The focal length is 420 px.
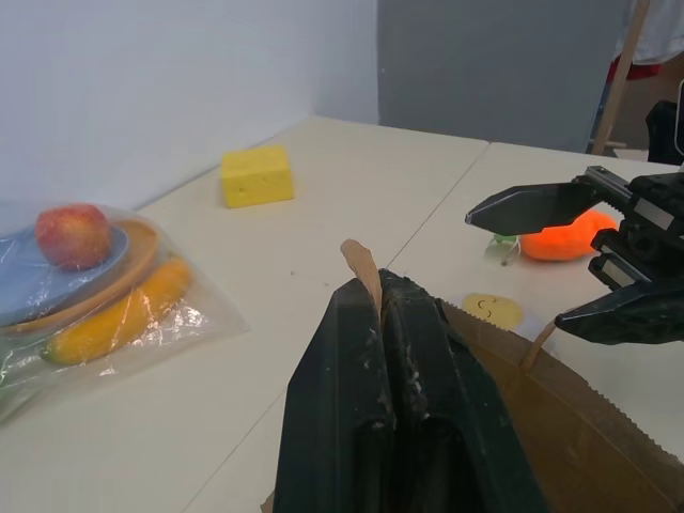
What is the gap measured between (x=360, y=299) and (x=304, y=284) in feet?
1.28

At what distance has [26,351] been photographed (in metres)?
0.36

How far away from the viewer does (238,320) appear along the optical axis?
0.43 m

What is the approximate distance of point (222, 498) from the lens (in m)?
0.28

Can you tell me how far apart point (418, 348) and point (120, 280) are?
40.9 centimetres

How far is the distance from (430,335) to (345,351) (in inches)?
0.56

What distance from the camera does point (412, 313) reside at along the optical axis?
2.89 inches

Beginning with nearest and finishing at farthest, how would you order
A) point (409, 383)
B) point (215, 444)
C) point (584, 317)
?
point (409, 383)
point (584, 317)
point (215, 444)

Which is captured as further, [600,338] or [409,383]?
[600,338]

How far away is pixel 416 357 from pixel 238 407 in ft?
1.02

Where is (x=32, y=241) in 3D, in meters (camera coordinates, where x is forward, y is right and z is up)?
(0.445, -0.327, 0.016)

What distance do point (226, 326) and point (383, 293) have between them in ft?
1.19

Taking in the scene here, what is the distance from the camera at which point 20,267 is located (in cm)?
40.9

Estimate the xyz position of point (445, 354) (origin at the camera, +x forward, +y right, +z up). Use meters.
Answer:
(0.065, 0.016, -0.015)

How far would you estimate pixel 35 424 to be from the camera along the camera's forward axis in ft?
1.11

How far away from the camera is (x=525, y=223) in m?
0.22

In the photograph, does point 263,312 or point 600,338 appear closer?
point 600,338

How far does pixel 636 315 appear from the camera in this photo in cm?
16.9

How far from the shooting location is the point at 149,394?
35.4cm

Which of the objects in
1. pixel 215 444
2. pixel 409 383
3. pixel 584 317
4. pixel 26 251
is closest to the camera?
pixel 409 383

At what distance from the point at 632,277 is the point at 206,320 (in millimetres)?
359

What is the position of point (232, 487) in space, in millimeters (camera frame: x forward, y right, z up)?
(288, -74, -160)

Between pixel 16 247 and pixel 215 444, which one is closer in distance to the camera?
pixel 215 444
